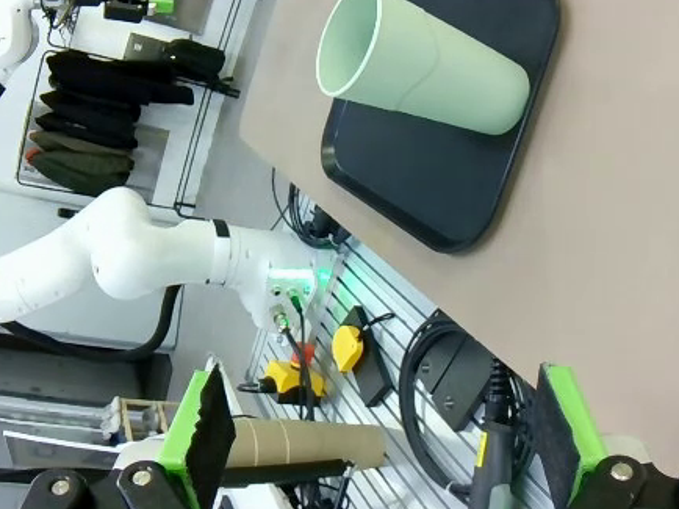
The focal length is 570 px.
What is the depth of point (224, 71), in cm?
326.8
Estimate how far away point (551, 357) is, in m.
0.391
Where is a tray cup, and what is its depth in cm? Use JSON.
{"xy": [420, 64], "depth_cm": 36.8}
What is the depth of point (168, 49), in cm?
295.6
